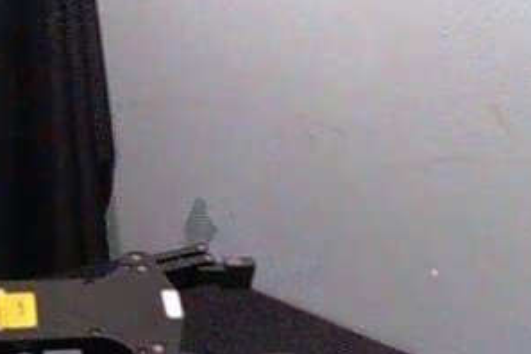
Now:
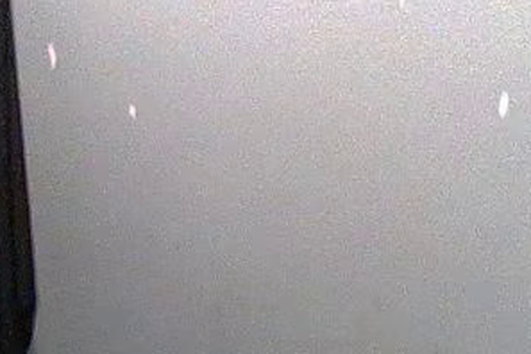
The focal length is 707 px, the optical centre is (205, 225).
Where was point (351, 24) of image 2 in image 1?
out of view
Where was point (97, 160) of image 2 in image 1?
out of view
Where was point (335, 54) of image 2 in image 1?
out of view
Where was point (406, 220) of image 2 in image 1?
out of view
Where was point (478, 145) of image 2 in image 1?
out of view
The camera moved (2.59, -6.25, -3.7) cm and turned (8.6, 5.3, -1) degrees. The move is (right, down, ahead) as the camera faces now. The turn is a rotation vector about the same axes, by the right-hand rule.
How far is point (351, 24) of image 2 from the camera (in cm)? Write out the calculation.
Match in image 1: out of view, so can't triangulate
Depth ≈ 54.8 cm
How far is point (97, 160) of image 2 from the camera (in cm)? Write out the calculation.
Match in image 1: out of view, so can't triangulate
Depth ≈ 83.8 cm
